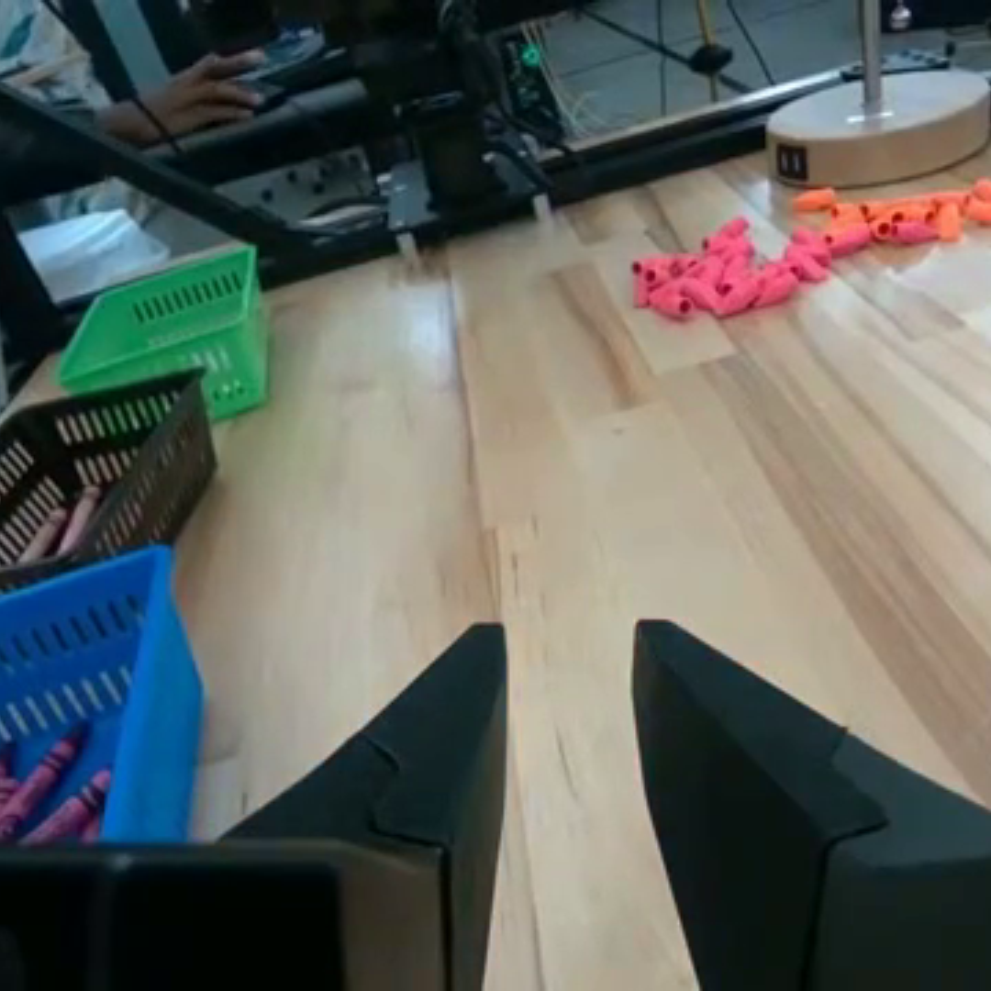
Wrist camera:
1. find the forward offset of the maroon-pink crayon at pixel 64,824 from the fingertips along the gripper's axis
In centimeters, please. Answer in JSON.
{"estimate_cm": 13.3}
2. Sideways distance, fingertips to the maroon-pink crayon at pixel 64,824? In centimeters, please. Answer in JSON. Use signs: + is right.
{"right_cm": -14.8}
